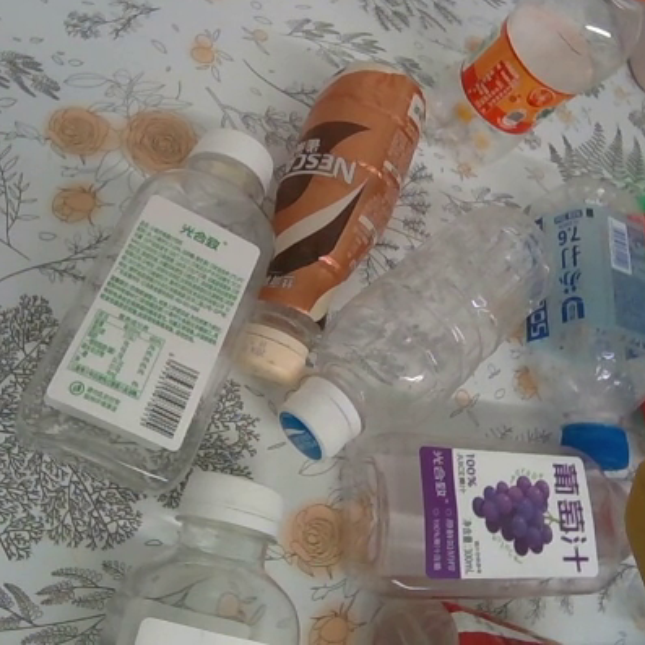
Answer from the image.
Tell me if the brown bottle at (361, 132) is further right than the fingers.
yes

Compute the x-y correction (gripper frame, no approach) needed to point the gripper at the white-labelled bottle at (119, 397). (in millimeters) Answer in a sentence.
The alignment correction needed for the white-labelled bottle at (119, 397) in the gripper's own frame is 67 mm left and 74 mm down.

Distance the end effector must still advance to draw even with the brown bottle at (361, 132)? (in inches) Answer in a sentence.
The approach-axis offset between the TCP and the brown bottle at (361, 132) is 9.1 in.

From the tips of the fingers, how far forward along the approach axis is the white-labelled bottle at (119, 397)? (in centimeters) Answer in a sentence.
The approach-axis offset between the TCP and the white-labelled bottle at (119, 397) is 11.7 cm.

